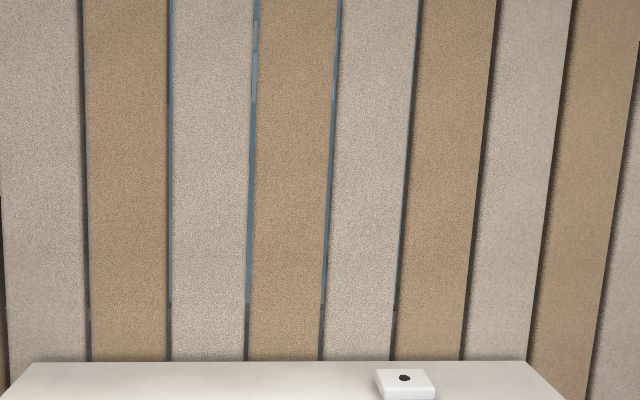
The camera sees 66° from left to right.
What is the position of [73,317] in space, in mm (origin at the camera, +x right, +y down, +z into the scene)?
(-897, 428, 1797)

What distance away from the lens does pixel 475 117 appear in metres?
1.833

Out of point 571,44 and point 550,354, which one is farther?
point 550,354

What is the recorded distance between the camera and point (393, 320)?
6.509ft

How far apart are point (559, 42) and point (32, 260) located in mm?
2061

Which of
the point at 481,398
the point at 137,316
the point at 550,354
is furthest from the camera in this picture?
the point at 550,354

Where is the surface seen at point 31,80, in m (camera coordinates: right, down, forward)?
(-0.963, -0.399, 1.647)

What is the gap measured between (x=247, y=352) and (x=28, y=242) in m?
0.891

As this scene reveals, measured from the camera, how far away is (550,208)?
1939 millimetres

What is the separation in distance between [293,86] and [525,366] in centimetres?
140.6

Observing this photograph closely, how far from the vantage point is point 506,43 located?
5.903ft

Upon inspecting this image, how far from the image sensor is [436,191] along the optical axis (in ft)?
6.120

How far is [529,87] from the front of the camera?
1836mm

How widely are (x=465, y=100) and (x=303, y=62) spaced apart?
0.611 m

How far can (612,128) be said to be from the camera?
189.9 centimetres

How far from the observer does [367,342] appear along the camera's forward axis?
6.361 feet

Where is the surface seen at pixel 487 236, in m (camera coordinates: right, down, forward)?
(0.651, 0.142, 1.918)

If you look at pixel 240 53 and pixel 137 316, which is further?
pixel 137 316

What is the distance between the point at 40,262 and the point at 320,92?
3.814 feet

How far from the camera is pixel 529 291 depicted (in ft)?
6.489

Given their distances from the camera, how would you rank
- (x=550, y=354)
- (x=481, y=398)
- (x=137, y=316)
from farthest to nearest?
(x=550, y=354)
(x=137, y=316)
(x=481, y=398)

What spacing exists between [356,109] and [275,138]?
0.310 metres

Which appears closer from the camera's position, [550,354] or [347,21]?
[347,21]
